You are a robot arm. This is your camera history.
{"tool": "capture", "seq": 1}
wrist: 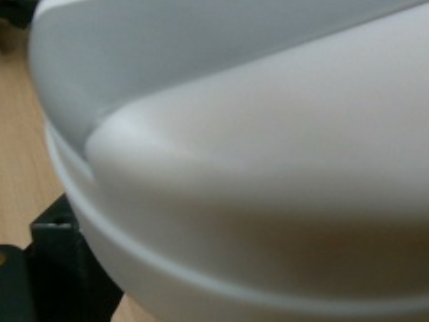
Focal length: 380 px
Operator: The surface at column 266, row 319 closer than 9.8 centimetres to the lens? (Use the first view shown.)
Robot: Yep
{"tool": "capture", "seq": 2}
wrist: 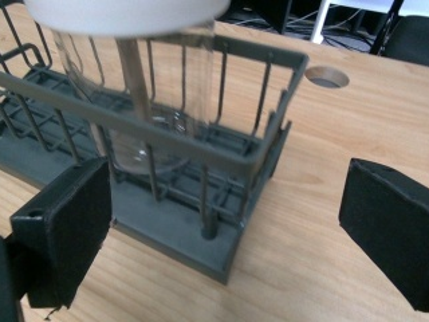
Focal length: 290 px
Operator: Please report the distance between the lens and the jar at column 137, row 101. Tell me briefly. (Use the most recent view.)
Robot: Looks like 11.8 centimetres.
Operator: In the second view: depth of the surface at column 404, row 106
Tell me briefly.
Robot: The surface at column 404, row 106 sits about 31.2 centimetres away.
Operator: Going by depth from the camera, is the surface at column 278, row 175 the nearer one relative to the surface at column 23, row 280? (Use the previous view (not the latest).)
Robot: Yep
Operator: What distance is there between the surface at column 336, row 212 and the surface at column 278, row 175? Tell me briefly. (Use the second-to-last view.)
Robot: Straight line: 0.8 centimetres.
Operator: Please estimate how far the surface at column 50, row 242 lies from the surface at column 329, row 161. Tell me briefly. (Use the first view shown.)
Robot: It's about 5.7 centimetres.
